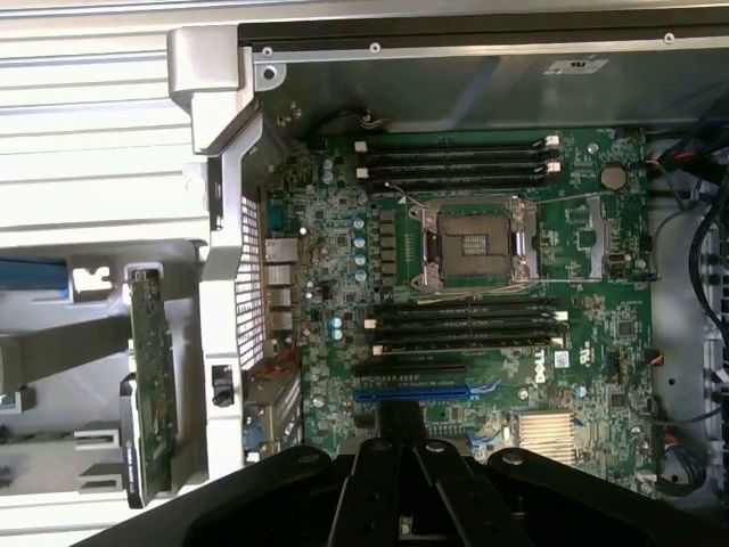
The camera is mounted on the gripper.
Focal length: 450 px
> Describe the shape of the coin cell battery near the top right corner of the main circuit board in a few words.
Round and flat
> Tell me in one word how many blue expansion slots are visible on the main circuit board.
One
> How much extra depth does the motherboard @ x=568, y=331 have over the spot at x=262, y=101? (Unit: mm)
138 mm
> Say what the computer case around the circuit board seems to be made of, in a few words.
Mostly metal
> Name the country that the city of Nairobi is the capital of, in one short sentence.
Nairobi is the capital of Kenya.
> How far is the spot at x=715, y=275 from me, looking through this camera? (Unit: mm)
348 mm
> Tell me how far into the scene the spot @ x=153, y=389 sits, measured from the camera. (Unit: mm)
318 mm
